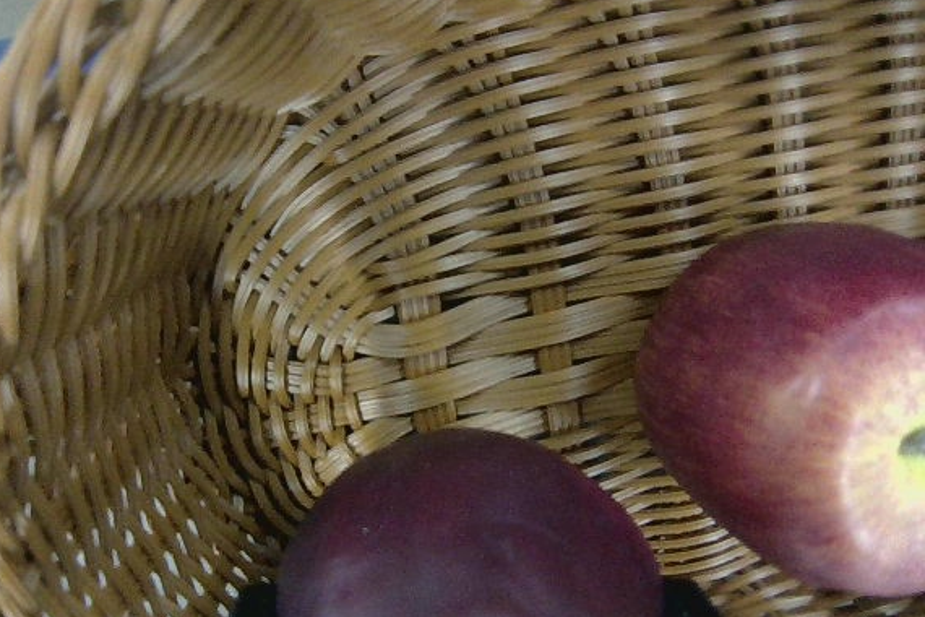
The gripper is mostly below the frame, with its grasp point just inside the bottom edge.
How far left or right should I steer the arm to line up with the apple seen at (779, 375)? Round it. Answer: My estimate is 6 centimeters right.
